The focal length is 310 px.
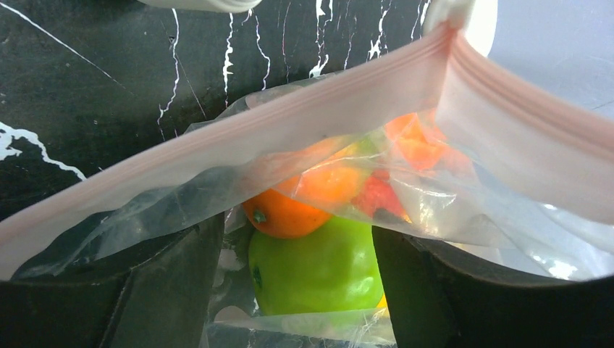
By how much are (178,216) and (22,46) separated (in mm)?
73

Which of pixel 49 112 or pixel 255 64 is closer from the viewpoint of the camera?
pixel 49 112

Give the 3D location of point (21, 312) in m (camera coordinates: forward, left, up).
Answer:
(0.047, 0.042, -0.020)

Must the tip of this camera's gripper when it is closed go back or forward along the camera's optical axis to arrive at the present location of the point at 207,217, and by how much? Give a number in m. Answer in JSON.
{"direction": "back", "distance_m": 0.022}

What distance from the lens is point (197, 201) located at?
13.2 centimetres

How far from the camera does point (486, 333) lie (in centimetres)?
6.0

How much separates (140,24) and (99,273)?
0.083 metres

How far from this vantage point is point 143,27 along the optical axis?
108mm

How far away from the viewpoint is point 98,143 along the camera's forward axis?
4.22 inches

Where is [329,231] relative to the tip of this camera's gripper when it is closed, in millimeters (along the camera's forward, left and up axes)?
(13, -17, -11)

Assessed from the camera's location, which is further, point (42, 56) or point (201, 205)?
point (201, 205)

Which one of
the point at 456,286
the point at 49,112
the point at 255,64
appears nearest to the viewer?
the point at 456,286

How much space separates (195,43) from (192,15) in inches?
0.39

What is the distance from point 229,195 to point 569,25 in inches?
19.96

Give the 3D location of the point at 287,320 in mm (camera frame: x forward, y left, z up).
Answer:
(170, 8, -78)

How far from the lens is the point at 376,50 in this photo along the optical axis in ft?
0.851

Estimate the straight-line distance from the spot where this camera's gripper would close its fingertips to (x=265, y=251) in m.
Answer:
0.037

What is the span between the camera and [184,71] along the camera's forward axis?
0.411ft

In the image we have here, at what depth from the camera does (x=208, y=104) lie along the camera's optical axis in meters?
0.140

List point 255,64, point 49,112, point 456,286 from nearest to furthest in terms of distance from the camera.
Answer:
point 456,286
point 49,112
point 255,64

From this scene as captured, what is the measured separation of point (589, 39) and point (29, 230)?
0.576 metres

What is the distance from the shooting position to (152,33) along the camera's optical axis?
0.111 m

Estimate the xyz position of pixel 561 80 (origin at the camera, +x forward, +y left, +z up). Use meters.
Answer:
(0.423, -0.357, 0.133)

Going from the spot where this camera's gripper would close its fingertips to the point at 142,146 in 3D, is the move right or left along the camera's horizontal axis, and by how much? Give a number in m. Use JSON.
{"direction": "left", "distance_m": 0.059}

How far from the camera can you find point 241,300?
20.0 cm

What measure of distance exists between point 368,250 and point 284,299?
52 mm

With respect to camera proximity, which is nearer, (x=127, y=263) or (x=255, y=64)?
(x=127, y=263)
